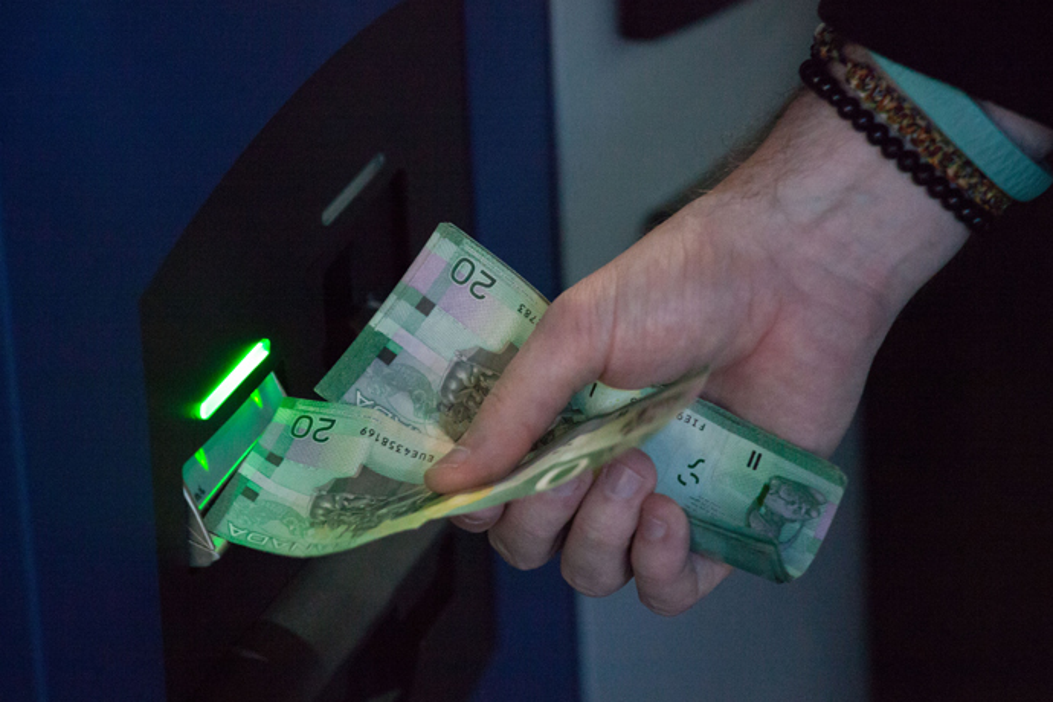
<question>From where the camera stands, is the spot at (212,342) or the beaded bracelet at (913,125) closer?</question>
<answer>the spot at (212,342)</answer>
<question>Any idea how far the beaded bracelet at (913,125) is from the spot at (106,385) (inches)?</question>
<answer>around 10 inches</answer>
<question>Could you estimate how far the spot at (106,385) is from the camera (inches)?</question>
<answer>around 12 inches</answer>
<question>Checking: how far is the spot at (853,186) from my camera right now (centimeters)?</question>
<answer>around 42 centimeters</answer>
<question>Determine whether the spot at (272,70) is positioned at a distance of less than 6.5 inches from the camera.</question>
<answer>no</answer>
